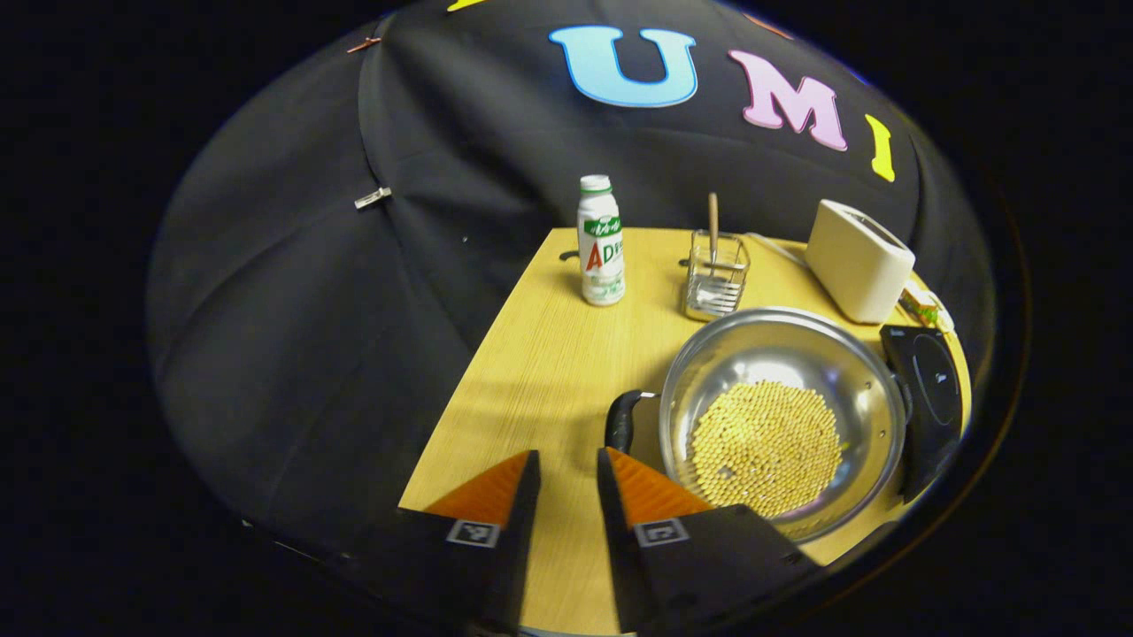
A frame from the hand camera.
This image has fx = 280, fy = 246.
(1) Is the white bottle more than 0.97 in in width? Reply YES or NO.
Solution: YES
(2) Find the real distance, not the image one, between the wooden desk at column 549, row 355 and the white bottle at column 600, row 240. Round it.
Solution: roughly 6 in
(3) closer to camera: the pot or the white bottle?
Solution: the pot
